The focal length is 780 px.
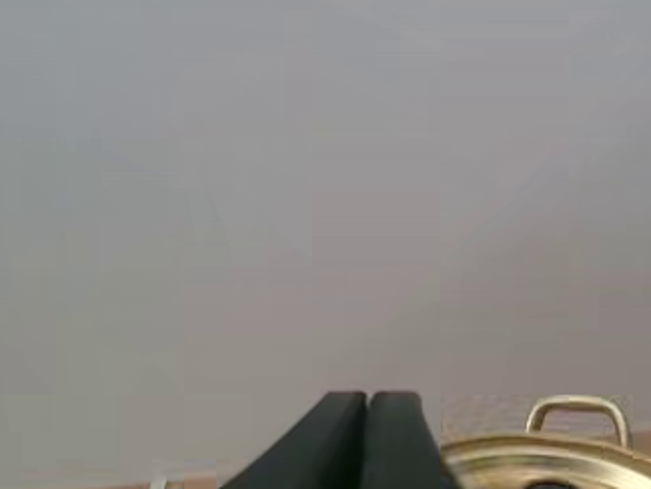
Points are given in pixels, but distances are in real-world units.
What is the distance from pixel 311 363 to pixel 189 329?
3.04 inches

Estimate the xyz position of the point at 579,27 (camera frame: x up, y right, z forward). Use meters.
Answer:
(0.123, 0.143, 0.423)

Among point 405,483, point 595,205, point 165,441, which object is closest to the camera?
point 405,483

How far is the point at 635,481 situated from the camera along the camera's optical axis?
33.4 cm

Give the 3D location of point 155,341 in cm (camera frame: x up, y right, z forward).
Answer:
(-5.9, -10.2, 50.1)

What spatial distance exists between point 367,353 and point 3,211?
0.227 meters

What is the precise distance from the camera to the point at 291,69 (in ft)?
1.445

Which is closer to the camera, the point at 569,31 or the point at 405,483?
the point at 405,483

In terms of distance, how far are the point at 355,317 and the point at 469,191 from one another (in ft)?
0.347

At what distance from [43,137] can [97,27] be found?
0.070 metres

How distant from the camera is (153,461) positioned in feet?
1.735

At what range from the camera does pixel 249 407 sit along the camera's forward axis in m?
0.512

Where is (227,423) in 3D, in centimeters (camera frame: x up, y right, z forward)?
(-11.5, -6.1, 51.7)

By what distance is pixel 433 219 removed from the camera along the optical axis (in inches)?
18.29

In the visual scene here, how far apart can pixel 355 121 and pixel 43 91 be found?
0.170 m

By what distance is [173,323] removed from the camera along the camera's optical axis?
1.628ft

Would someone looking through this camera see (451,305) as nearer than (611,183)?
No

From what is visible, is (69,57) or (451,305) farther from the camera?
(451,305)

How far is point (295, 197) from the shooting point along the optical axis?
0.466m

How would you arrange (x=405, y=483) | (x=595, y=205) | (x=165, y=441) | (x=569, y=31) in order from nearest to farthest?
(x=405, y=483), (x=569, y=31), (x=595, y=205), (x=165, y=441)

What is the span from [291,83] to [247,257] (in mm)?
108

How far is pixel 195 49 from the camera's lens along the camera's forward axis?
439 millimetres

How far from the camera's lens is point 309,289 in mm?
484
